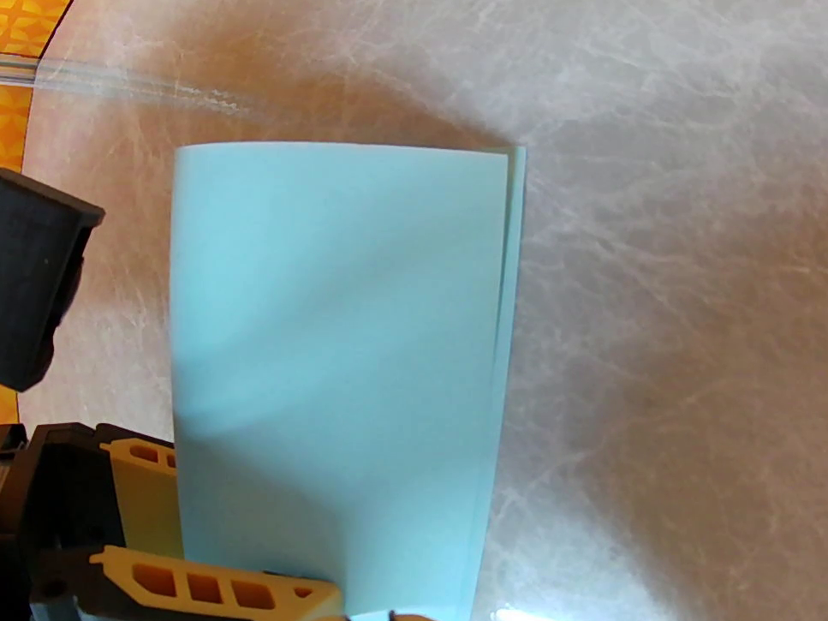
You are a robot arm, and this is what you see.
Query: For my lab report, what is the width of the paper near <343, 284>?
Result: 7.5 cm
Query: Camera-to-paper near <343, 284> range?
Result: 12.3 cm
